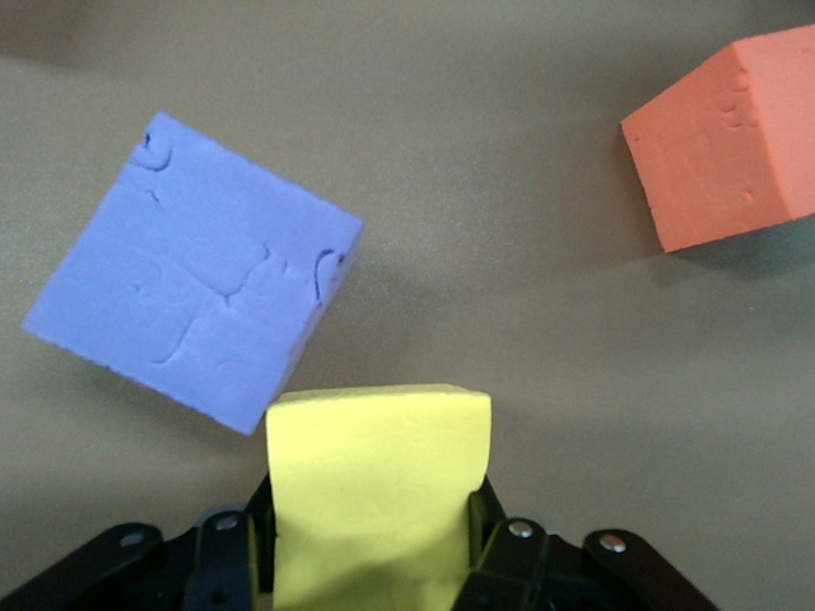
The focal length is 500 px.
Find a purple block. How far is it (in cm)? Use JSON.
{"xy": [196, 285], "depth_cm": 11.9}
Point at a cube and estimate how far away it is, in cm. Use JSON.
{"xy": [722, 145], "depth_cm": 17.3}
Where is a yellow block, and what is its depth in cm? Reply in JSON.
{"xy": [375, 467], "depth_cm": 12.2}
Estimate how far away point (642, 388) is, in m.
0.206
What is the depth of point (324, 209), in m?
0.127
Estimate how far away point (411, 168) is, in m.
0.196
